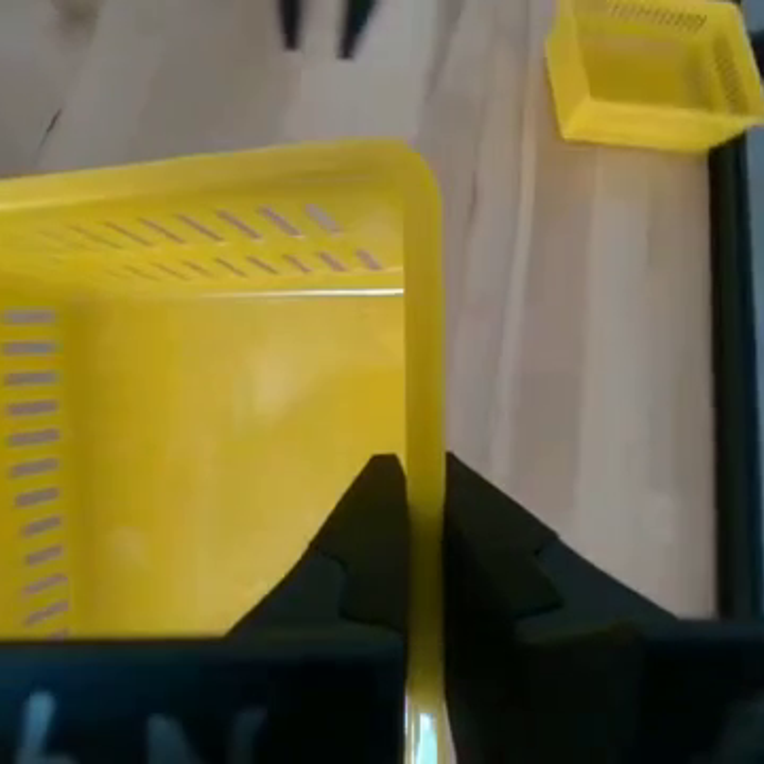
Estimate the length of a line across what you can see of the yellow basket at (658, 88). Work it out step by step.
Actual span: about 16.0 cm
Edge pixels: (550, 76), (758, 76)
Span in the image = 758 - 550 = 208 px
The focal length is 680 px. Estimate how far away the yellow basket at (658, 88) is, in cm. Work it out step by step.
Depth = focal length * actual span / span in the image = 680 * 16.0 / 208 = 52.3 cm
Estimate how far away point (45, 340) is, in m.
0.16
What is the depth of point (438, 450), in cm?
8.7
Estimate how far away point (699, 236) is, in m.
0.53
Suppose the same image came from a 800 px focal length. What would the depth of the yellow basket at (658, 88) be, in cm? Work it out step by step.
Depth = focal length * actual span / span in the image = 800 * 16.0 / 208 = 61.5 cm
